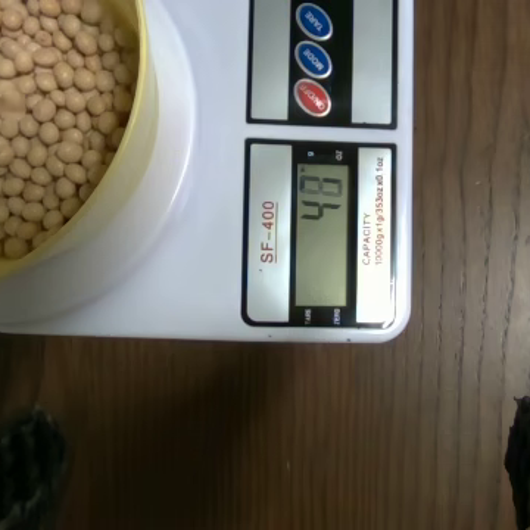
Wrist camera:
A ruler laid along the display would read about 5.1 centimeters.
The breadth of the display is about 1.8 centimeters.
The scene depth at the display is 17.6 centimeters.
